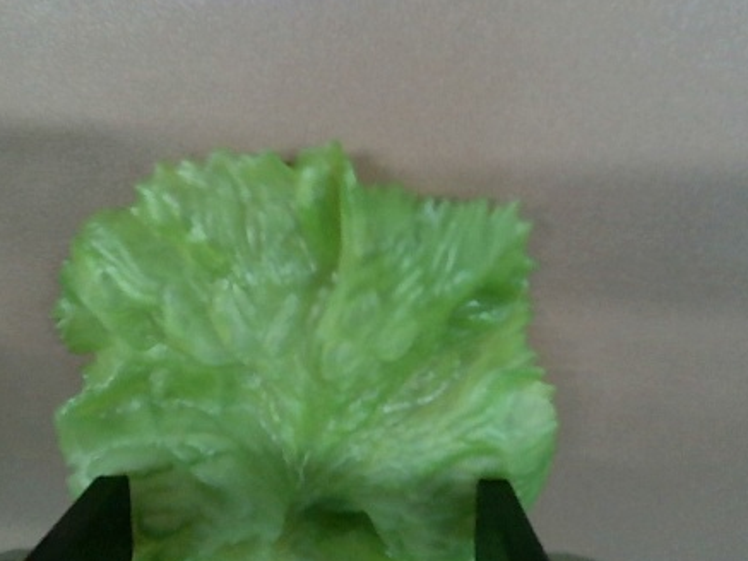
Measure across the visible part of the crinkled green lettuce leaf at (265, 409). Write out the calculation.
Physical span: about 10.7 cm
Opposite edges: (57, 422), (552, 392)
Span in the image = sqrt((552 - 57)^2 + (422 - 392)^2) = 496 px
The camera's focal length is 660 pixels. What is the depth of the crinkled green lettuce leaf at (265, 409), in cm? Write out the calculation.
Distance from the camera = focal length * physical span / span in the image = 660 * 10.7 / 496 = 14.2 cm
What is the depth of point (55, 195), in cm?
15.2
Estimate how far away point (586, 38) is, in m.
0.135
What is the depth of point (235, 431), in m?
0.138
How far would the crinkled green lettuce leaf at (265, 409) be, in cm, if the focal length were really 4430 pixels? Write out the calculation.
Distance from the camera = focal length * physical span / span in the image = 4430 * 10.7 / 496 = 95.6 cm
